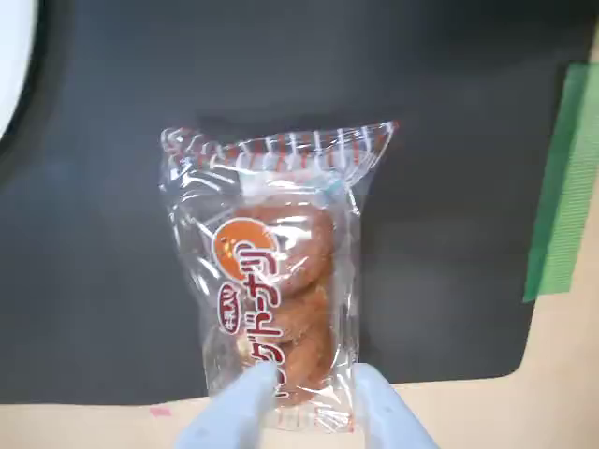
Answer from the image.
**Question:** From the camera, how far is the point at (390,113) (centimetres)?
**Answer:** 13.3 cm

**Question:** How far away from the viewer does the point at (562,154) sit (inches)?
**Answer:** 5.2 in

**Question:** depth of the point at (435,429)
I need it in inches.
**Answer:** 7.6 in

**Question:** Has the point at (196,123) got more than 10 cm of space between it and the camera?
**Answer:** yes

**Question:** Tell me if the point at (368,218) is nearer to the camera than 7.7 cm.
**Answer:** no

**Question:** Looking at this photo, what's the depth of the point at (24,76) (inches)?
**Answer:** 5.6 in

